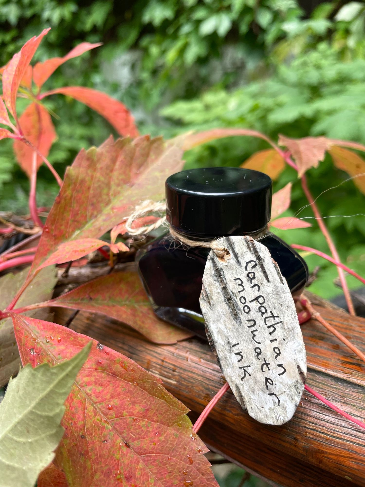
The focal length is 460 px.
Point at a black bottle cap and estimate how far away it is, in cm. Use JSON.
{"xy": [218, 201], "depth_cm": 14.8}
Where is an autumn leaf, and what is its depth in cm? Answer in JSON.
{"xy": [120, 305], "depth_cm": 18.0}
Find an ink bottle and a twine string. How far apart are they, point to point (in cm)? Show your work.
Ink bottle: at (209, 221), depth ≈ 15.1 cm
Twine string: at (174, 233), depth ≈ 16.5 cm
Gap in the image plane ≈ 1.2 cm
Depth gap = 16.5 − 15.1 = 1.4 cm
Straight-line distance = √(gap in the image plane² + depth gap²) = √(1.2² + 1.4²) = 1.8 cm
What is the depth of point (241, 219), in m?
0.152
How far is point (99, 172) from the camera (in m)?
0.184
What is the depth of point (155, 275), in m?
0.175
